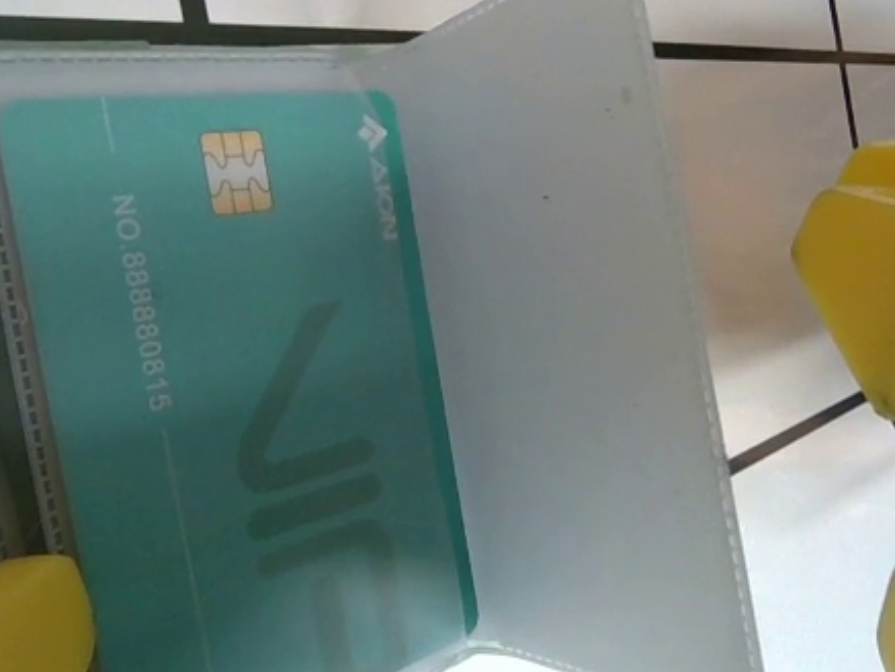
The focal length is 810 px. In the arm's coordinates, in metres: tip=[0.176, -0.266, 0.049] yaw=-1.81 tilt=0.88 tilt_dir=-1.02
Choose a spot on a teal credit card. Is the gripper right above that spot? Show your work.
Teal credit card: pixel (234, 423)
Going straight down, the gripper lands at: (340, 556)
Gap right in the image ~ -0.017 m
Gap up in the image ~ 0.020 m
Image right, in the arm's axes = (cos(yaw), sin(yaw)) = (cos(-1.81), sin(-1.81)) = (-0.237, -0.972)
Image up, in the arm's axes = (-sin(yaw), cos(yaw)) = (0.972, -0.237)
Move = gap right * image right + gap up * image up = -0.017 * (-0.237, -0.972) + 0.020 * (0.972, -0.237) = (0.023, 0.012) m
Target = tip + move = (0.176, -0.266) + (0.023, 0.012) = (0.199, -0.254) m
Distance to move = sqrt(0.023**2 + 0.012**2) = 0.026 m
Lined up (within 0.02 m)? 0.026 >= 0.02, so no
